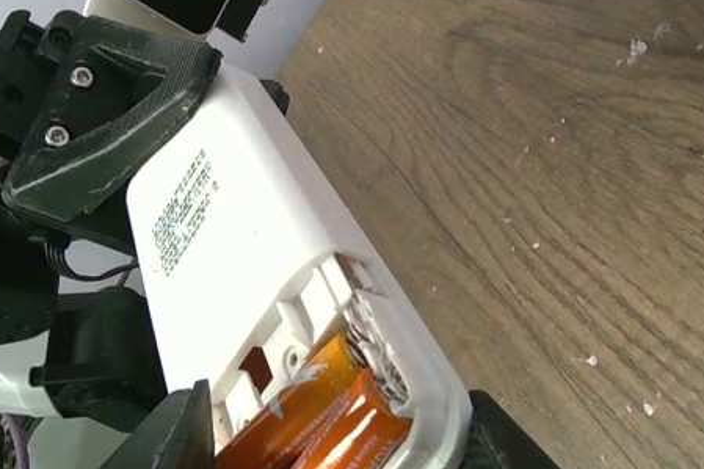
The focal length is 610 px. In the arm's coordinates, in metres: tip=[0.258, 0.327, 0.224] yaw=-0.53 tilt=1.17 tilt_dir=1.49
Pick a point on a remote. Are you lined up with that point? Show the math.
Remote: pixel (242, 206)
Where the gripper would land, going straight down: (358, 426)
Gap right in the image ≈ -0.020 m
Gap up in the image ≈ 0.044 m
Image right, in the arm's axes = (cos(yaw), sin(yaw)) = (cos(-0.53), sin(-0.53)) = (0.863, -0.506)
Image up, in the arm's axes = (-sin(yaw), cos(yaw)) = (0.506, 0.863)
Move = gap right * image right + gap up * image up = -0.020 * (0.863, -0.506) + 0.044 * (0.506, 0.863) = (0.005, 0.048) m
Goal = tip + move = (0.258, 0.327) + (0.005, 0.048) = (0.263, 0.375) m
Distance to move = sqrt(0.005^2 + 0.048^2) = 0.048 m
Lined up (within 0.02 m)? 0.048 >= 0.02, so no
